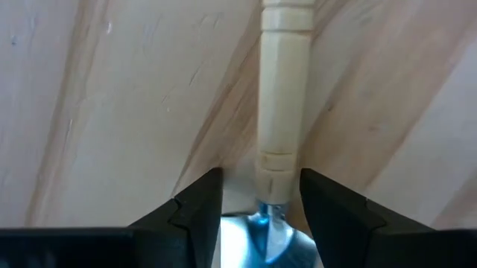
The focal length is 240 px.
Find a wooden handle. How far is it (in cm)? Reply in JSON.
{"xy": [287, 14], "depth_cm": 8.2}
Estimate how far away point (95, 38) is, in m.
0.091
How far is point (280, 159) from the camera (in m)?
0.098
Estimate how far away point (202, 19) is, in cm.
9.2
